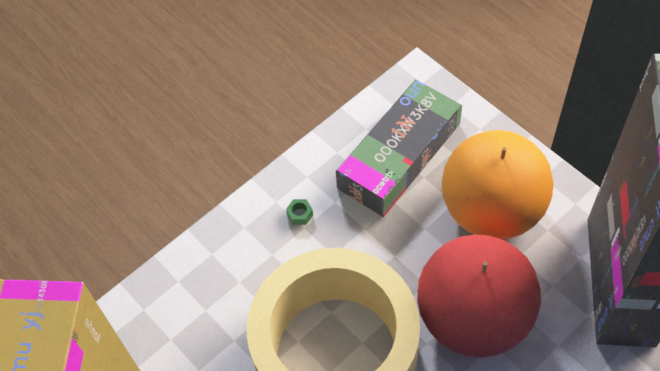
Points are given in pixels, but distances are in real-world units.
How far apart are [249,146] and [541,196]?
1190 millimetres

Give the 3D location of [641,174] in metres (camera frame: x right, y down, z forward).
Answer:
(0.166, -0.006, 0.500)

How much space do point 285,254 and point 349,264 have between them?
7.3 cm

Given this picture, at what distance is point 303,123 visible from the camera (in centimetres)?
176.9

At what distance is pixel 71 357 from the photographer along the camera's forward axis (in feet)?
1.41

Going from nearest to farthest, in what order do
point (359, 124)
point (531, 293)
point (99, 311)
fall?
point (99, 311) < point (531, 293) < point (359, 124)

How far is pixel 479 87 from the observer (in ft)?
5.88

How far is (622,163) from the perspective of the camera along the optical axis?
544 millimetres

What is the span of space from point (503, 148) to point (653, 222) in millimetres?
131

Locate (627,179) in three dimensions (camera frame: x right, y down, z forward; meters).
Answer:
(0.169, -0.004, 0.532)

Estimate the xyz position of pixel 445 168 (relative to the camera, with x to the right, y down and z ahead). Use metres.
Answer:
(0.076, -0.011, 0.620)

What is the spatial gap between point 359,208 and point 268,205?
0.212ft

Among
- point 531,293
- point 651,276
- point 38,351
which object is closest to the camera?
point 38,351

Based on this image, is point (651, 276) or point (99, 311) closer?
point (99, 311)

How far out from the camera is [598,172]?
1167 millimetres

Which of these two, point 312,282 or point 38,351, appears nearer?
point 38,351

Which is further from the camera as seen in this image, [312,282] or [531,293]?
[312,282]

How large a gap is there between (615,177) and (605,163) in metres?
0.61

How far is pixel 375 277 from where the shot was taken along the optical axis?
57.5 cm

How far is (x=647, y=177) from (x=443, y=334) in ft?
0.50

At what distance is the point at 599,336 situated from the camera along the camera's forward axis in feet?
1.92

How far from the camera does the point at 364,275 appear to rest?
22.70 inches

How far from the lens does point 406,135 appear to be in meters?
0.66
